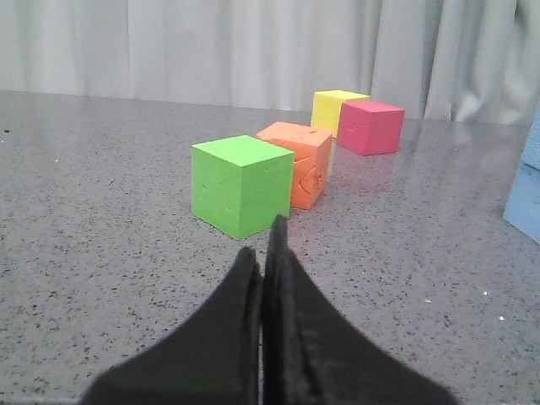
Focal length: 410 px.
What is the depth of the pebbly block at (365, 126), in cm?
54.2
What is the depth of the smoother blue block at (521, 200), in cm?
36.7
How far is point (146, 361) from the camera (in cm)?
6.3
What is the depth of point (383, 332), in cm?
23.6
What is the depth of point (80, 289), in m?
0.251
